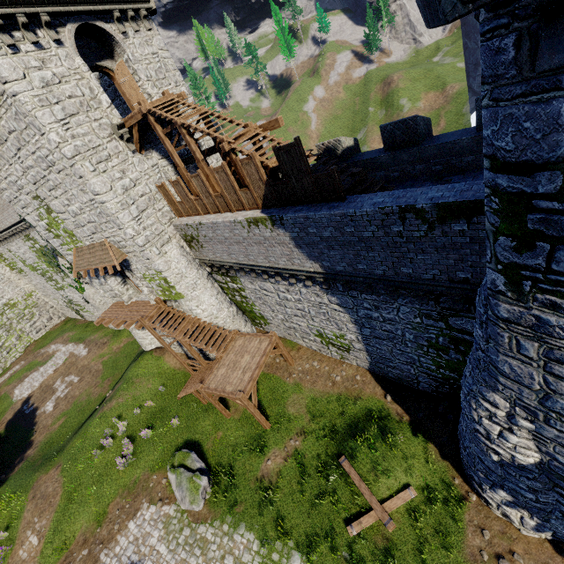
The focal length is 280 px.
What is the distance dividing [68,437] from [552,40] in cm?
3042

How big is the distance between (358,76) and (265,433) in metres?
76.9

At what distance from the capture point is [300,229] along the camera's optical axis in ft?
33.5

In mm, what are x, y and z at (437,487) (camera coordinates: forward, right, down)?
(10852, 5985, 7918)

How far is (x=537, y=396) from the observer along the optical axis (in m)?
6.00

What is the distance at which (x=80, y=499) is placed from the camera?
16.6m

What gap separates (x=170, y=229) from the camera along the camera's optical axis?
16875mm

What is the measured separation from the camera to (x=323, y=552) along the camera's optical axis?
10.8 m

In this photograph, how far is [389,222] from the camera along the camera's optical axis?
7805 mm

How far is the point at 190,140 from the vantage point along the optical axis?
509 inches

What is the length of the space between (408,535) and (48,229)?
25.0 m

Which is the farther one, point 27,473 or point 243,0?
point 243,0

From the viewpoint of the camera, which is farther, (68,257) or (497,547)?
(68,257)

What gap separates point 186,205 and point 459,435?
16528 millimetres

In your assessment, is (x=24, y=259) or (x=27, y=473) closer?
(x=27, y=473)

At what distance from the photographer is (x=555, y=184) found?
354cm

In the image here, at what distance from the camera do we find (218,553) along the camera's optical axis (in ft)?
39.9

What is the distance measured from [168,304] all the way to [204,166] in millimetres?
9907

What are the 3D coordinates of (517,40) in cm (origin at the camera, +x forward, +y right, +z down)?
(303, 254, -259)

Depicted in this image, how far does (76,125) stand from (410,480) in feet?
69.3

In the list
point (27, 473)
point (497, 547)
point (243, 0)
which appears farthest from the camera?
point (243, 0)

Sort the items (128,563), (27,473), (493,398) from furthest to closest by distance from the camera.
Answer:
(27,473) > (128,563) > (493,398)

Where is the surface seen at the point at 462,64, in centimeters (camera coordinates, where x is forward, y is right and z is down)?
(5484, 3505, -4225)
